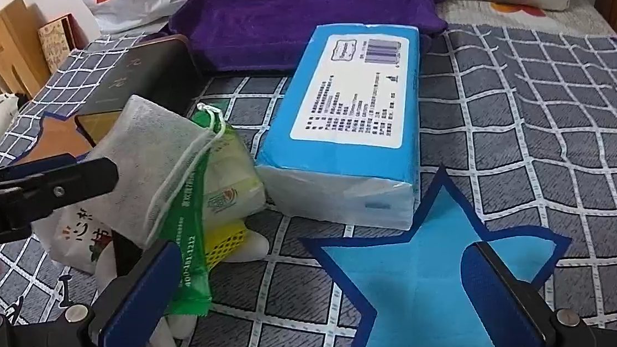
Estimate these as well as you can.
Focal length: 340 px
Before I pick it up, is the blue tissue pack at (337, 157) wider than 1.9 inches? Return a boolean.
True
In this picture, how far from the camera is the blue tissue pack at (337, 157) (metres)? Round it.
The camera is 0.18 metres from the blue tissue pack at (337, 157).
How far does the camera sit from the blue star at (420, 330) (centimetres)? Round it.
Depth: 16 centimetres.
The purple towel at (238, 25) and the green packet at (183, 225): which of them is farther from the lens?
The purple towel sits farther back.
